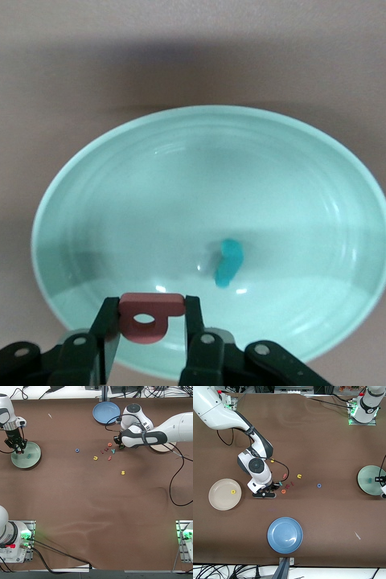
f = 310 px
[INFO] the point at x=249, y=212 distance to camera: 18.0 centimetres.
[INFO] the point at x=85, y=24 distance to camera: 13.6 centimetres.
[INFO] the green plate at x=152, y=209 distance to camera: 17.8 centimetres.
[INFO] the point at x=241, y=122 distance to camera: 14.5 centimetres.
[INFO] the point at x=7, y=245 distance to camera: 19.4 centimetres.
